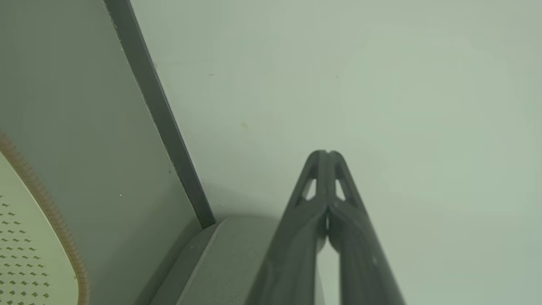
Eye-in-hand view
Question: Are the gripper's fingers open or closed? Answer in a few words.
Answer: Closed, tips together

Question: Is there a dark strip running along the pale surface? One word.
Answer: Yes

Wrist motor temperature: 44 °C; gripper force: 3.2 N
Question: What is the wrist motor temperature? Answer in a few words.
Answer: 44 °C

Question: How far is the surface at x=250, y=55 from where the picture was taken?
Answer: 25.5 inches.

Question: How far are the surface at x=247, y=63 and the bare wall at pixel x=485, y=97 from each other?
Answer: 19.2 inches.

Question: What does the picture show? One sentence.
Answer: A dark gripper points toward a plain pale surface edged by a dark strip, with a rounded grey object below and part of a perforated pale object at the left.

